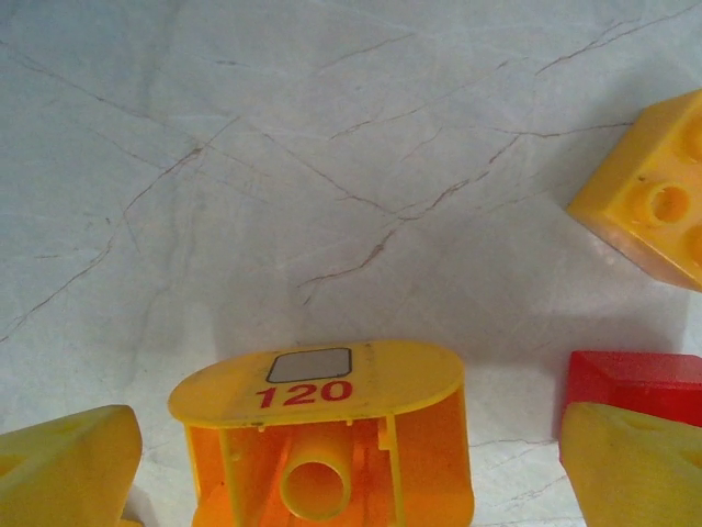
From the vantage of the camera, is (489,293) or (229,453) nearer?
(229,453)

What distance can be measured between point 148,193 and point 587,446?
0.118m

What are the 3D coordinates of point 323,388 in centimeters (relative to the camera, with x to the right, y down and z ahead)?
(-0.5, 2.6, 9.0)

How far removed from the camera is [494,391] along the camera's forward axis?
0.117 meters

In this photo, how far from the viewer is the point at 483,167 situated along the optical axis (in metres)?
0.109

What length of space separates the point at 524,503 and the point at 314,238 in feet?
0.313

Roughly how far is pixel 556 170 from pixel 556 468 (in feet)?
0.267

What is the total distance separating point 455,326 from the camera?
0.115 metres

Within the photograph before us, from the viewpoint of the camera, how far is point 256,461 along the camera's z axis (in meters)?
0.089

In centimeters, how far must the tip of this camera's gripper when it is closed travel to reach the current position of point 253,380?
2.4

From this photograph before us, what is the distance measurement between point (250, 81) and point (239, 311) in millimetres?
60

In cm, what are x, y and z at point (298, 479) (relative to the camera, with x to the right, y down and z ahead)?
(-0.9, 4.3, 8.6)

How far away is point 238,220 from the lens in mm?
114

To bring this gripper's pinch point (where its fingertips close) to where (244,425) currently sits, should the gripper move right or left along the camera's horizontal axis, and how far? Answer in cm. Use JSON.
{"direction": "left", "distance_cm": 1.9}

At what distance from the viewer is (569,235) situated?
110mm

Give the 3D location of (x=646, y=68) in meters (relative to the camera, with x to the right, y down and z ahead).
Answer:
(0.073, -0.047, 0.103)

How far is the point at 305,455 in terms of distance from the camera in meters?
0.081

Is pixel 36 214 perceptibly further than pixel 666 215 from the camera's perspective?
Yes

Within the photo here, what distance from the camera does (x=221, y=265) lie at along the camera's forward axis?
116 mm

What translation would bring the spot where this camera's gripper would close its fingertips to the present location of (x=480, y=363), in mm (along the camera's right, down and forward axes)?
(36, -8, 23)

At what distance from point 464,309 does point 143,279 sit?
0.088m

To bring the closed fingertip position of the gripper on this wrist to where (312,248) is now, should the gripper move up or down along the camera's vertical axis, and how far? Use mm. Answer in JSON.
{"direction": "up", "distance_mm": 39}

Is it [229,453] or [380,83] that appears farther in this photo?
[380,83]

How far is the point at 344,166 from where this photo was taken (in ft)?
0.362
